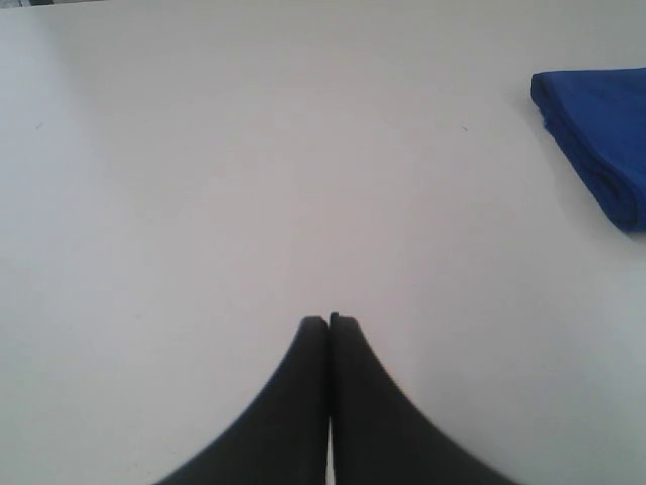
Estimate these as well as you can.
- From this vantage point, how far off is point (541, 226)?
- I'd say 0.320 m.
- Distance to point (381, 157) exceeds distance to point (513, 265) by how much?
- Close to 0.085 m.
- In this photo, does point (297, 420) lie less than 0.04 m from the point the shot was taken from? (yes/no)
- no
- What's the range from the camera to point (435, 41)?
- Point (435, 41) sits about 0.518 m away.
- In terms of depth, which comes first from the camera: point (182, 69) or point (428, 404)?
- The nearer one is point (428, 404).
